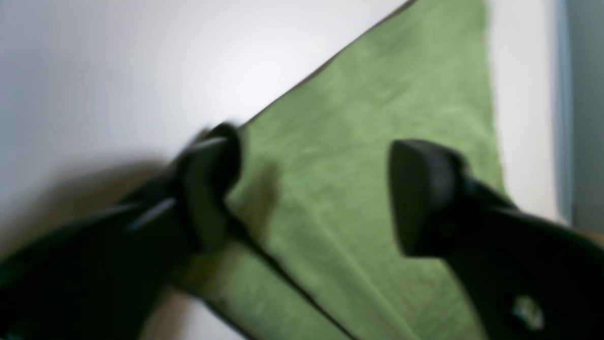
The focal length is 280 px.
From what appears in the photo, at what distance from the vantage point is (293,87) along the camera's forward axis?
186mm

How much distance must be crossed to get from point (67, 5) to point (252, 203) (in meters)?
0.125

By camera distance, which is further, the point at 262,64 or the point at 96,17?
the point at 262,64

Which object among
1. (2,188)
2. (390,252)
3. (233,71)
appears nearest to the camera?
(2,188)

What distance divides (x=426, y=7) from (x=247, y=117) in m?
0.209

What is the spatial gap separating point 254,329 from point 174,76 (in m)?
0.161

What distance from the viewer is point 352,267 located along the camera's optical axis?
0.217m

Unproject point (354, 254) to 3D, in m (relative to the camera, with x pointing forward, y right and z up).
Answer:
(0.217, 0.042, -0.067)

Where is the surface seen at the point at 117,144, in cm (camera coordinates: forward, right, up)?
(13.7, -8.9, 1.2)

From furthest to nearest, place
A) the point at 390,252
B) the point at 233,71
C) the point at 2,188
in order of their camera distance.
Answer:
the point at 390,252
the point at 233,71
the point at 2,188

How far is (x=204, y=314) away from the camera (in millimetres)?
163

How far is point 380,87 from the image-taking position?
226mm

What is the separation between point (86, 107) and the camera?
0.424 ft

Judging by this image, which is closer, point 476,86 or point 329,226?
point 329,226

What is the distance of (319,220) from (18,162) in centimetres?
15.8

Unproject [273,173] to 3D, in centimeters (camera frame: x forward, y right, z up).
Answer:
(17.8, -1.8, -0.2)

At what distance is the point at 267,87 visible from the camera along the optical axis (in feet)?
0.578

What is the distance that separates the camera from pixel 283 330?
0.631 ft

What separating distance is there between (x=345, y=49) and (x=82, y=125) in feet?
0.550

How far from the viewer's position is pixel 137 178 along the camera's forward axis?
143mm

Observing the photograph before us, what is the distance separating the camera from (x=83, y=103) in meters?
0.128

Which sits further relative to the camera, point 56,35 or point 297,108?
point 297,108

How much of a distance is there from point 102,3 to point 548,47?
0.606 metres
